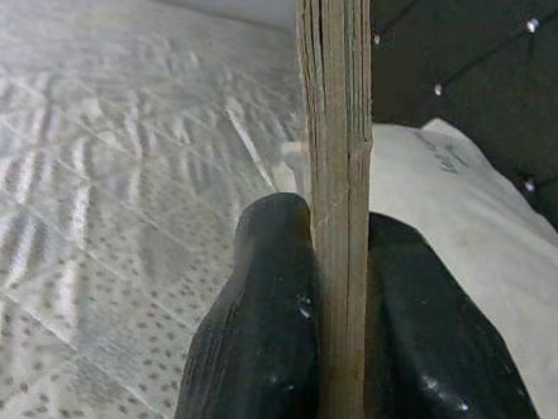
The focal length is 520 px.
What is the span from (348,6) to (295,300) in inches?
1.65

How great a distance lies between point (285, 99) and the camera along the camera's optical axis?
1143 millimetres

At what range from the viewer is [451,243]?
22.58 inches

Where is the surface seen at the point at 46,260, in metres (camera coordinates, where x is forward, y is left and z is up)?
(0.582, 0.258, -0.056)

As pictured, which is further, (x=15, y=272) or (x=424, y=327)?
(x=15, y=272)

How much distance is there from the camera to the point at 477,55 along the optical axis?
2.835 feet

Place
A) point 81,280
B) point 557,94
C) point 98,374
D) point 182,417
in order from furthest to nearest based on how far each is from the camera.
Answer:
point 557,94, point 81,280, point 98,374, point 182,417

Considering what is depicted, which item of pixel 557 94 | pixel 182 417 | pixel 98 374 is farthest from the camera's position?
pixel 557 94

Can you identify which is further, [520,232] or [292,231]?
[520,232]

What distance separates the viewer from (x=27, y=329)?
0.509 meters

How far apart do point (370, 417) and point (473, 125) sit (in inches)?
34.14

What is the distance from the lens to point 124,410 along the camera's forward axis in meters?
0.477

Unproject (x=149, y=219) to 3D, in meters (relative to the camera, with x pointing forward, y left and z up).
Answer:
(0.690, 0.170, -0.013)

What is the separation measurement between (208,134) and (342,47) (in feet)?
2.821

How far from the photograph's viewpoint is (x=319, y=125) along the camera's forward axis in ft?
0.245

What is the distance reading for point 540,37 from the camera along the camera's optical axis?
2.452 ft

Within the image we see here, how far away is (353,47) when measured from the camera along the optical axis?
7.3 cm

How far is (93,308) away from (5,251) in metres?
0.120

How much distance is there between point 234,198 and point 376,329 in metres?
0.730

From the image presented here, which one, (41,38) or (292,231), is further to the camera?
(41,38)

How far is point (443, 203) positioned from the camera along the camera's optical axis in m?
0.628

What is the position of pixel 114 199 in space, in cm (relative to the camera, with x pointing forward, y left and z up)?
(69.8, 22.0, 1.4)

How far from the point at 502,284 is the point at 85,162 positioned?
569mm
